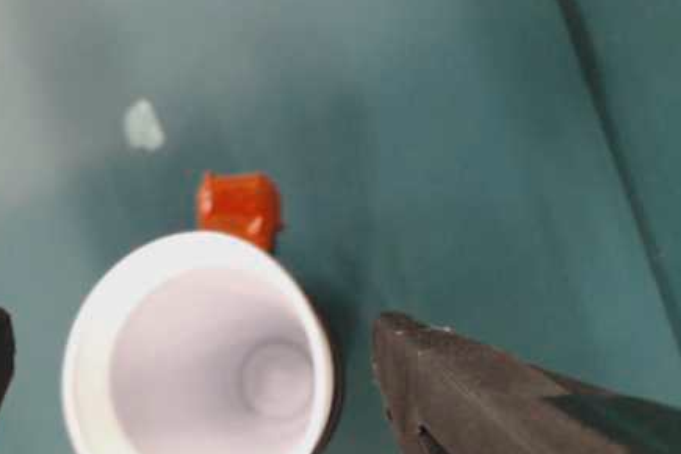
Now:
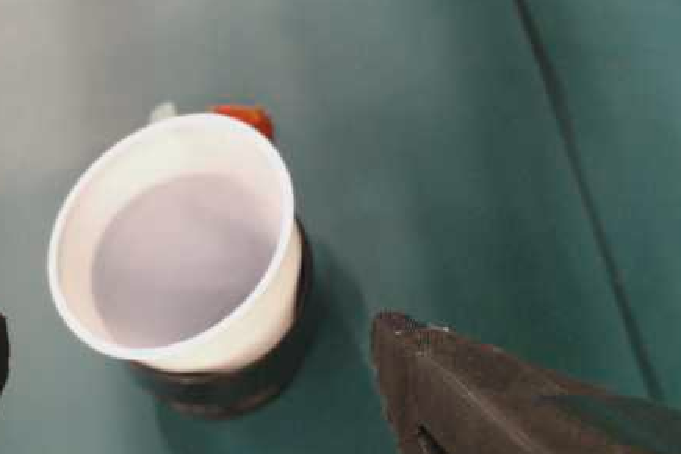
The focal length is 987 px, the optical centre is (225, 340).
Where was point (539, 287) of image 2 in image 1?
[572, 279]
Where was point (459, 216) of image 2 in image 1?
[483, 206]
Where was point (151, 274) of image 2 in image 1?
[171, 359]
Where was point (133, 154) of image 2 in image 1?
[137, 271]
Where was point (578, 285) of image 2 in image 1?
[613, 273]
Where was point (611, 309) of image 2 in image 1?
[648, 296]
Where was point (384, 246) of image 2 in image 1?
[405, 250]
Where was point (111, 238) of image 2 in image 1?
[127, 347]
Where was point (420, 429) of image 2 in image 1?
on the gripper
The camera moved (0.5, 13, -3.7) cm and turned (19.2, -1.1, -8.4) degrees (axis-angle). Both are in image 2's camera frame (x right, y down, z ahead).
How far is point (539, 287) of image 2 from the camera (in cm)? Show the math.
In image 1: (572, 279)
Lens distortion: small
Without the rotation = (572, 279) rotated by (-19.2, 1.1, 8.4) degrees = (590, 673)
Parallax in y = 673 - 287 = 386 px
Pixels from centre = 673 - 340 = 333 px
Depth = (focal length × move down - pixels from centre × move ahead) / parallax = (987 × 13 - 333 × (-3.7)) / 386 = (12831 - (-1232.1)) / 386 = 14063.1 / 386 = 36.4 cm
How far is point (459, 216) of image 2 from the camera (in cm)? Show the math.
In image 1: (483, 206)
Lens distortion: small
Without the rotation = (483, 206) rotated by (-19.2, 1.1, 8.4) degrees = (501, 581)
Parallax in y = 581 - 216 = 365 px
Pixels from centre = 581 - 340 = 241 px
Depth = (focal length × move down - pixels from centre × move ahead) / parallax = (987 × 13 - 241 × (-3.7)) / 365 = (12831 - (-891.7)) / 365 = 13722.7 / 365 = 37.6 cm
